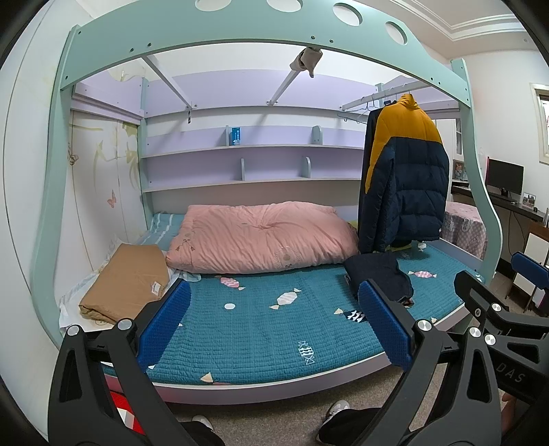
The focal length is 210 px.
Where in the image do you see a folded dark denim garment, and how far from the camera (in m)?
[381, 274], 0.781 m

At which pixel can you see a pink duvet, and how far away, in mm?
[260, 236], 989 mm

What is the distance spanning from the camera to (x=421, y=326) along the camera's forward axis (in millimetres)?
65

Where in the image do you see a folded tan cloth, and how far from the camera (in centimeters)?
(126, 285), 61.5 centimeters

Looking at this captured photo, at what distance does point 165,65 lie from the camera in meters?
1.041

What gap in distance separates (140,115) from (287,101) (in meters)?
1.024

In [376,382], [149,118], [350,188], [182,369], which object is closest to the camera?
[182,369]

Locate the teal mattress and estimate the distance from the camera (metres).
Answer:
(260, 329), 0.651 metres

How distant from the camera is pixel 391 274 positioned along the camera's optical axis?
767mm

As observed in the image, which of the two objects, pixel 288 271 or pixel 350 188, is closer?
pixel 288 271

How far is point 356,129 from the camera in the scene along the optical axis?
1459mm

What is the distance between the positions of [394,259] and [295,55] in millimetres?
1486

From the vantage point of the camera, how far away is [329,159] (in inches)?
57.63

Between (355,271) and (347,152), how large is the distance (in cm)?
100.4

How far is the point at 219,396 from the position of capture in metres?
0.448

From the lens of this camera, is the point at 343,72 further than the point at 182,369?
Yes

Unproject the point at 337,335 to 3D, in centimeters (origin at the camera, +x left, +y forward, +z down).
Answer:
(-20.8, 60.1, 37.9)

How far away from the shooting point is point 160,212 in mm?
1393

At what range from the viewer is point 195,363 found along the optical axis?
0.491 m

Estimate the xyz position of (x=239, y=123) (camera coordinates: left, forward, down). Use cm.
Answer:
(24.0, 130.9, -66.5)

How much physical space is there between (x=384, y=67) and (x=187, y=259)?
208.0cm
